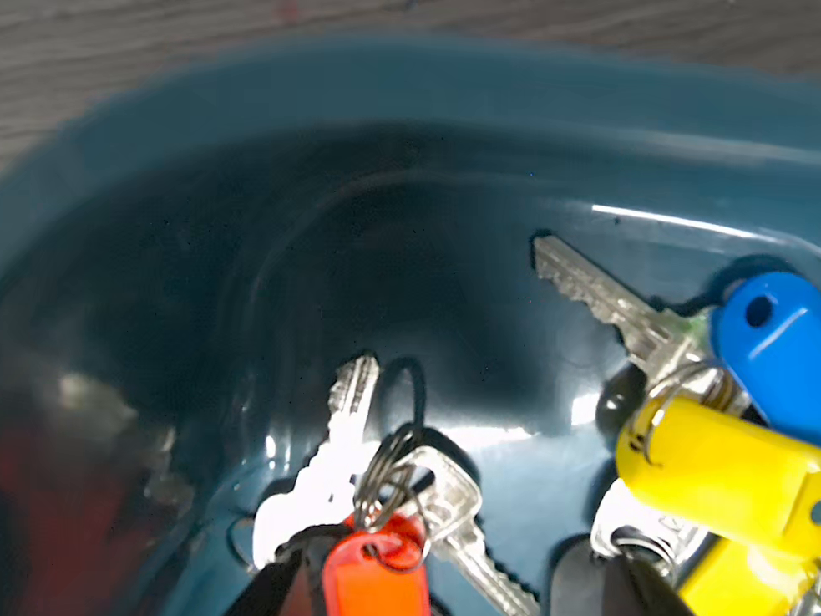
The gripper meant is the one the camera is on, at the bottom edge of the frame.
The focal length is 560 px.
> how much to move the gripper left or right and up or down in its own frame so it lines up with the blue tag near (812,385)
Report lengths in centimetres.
right 6.9cm and up 2.4cm
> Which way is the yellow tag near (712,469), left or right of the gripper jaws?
right
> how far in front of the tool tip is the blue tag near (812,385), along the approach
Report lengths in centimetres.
2.3cm
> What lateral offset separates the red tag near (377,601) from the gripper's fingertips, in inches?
left 0.5in
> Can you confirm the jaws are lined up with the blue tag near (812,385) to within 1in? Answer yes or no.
no
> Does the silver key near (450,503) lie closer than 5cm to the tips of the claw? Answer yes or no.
yes
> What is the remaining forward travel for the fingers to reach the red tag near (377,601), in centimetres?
1.3cm
